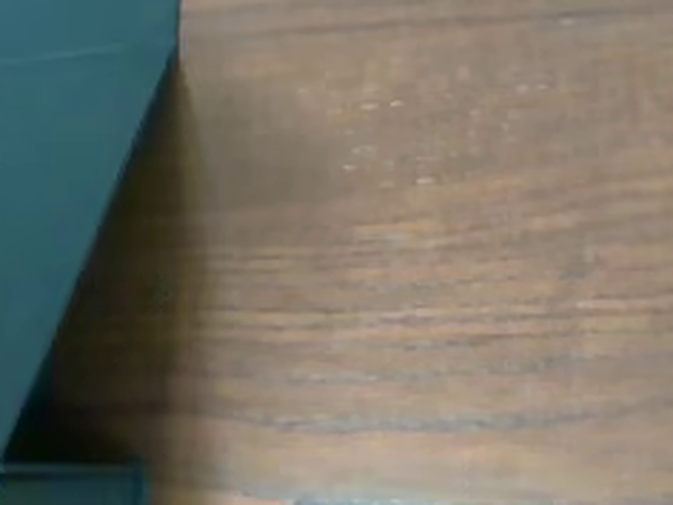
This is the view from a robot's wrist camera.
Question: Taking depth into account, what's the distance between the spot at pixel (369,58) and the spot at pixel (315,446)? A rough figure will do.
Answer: Best guess: 14 centimetres.

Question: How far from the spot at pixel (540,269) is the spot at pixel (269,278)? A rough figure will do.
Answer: Roughly 10 centimetres.

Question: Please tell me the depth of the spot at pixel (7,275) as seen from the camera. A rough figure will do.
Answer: Maybe 32 centimetres.

